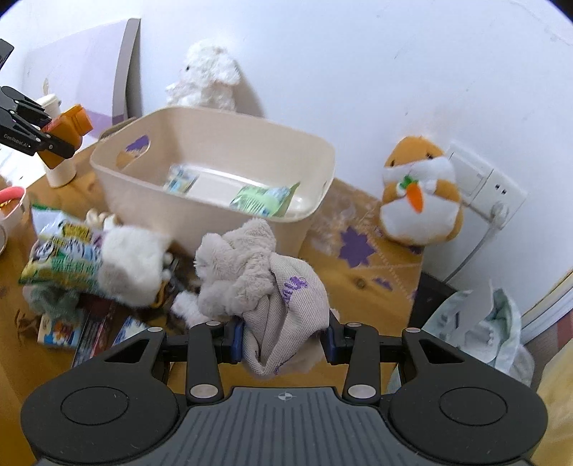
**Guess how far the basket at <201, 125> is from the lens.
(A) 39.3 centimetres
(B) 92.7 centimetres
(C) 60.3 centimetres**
(A)

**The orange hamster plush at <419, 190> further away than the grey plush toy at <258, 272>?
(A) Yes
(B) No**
(A)

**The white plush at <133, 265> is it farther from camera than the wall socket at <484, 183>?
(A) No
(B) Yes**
(A)

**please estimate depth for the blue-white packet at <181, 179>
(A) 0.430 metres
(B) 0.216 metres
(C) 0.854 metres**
(A)

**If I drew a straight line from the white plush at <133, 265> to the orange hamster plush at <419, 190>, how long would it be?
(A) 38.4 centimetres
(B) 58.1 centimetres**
(A)

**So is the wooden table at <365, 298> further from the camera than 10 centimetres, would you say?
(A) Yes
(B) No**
(A)

